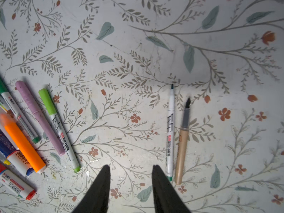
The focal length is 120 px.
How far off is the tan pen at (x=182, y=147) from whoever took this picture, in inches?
7.0in from the camera.
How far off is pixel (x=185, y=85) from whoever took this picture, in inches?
7.0in from the camera.
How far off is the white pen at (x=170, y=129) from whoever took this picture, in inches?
7.0in from the camera.
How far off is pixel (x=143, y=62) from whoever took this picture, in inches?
7.0in from the camera.
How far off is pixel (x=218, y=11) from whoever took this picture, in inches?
6.6in from the camera.
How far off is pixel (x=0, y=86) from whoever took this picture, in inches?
7.3in from the camera.
